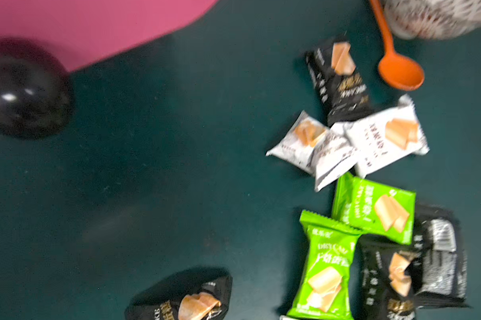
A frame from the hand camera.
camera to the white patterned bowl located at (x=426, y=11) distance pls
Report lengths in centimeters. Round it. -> 23 centimeters.
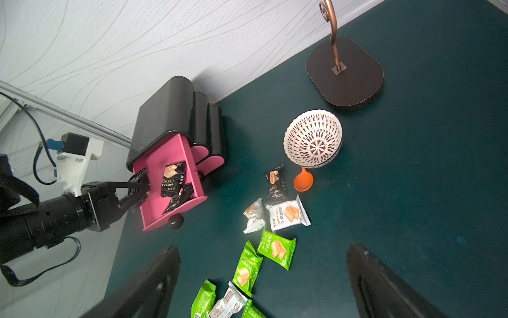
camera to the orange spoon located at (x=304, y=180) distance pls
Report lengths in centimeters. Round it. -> 37 centimeters.
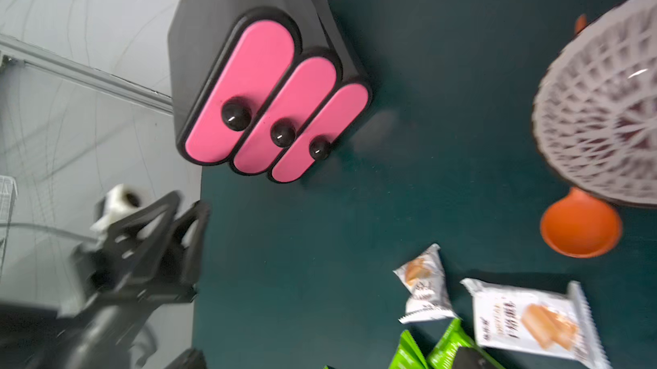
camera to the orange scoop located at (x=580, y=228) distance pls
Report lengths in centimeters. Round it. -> 20 centimeters.
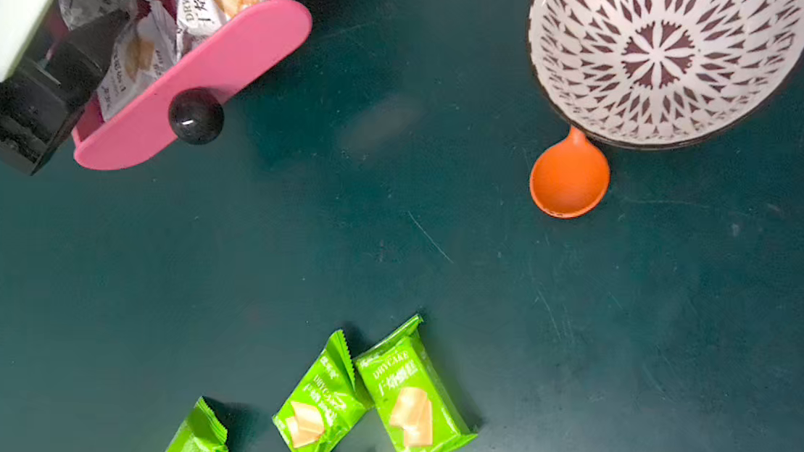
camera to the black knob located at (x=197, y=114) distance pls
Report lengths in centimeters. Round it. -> 28 centimeters.
